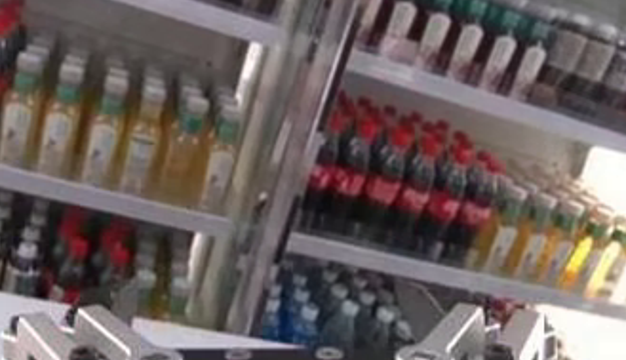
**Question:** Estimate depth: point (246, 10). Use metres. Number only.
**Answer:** 1.10

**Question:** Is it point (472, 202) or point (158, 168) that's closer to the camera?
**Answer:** point (158, 168)

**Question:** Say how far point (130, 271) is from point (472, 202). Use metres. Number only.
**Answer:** 0.69

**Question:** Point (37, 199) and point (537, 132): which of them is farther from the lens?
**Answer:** point (537, 132)

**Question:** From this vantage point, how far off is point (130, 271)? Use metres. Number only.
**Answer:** 1.17

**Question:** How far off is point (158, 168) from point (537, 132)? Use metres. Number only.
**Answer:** 1.04

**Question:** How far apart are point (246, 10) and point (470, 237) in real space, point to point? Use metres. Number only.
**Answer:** 0.65

